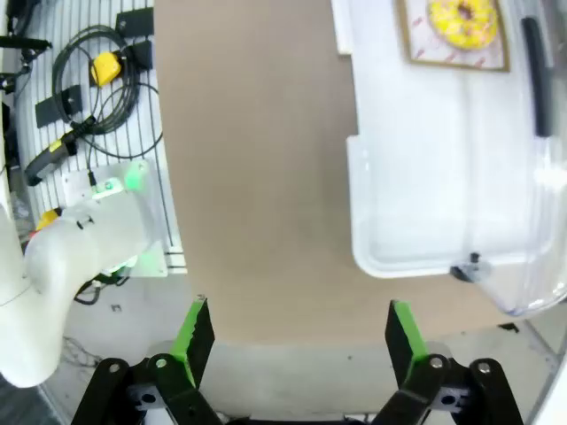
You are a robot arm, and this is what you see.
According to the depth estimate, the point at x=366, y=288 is 17.1 in from the camera.
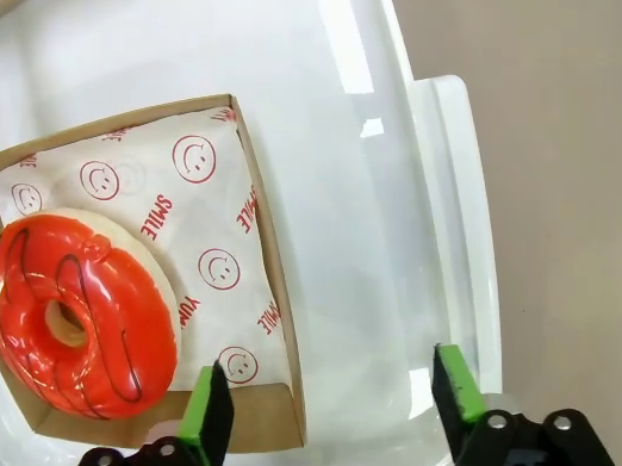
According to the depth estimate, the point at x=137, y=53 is 5.7 in from the camera.
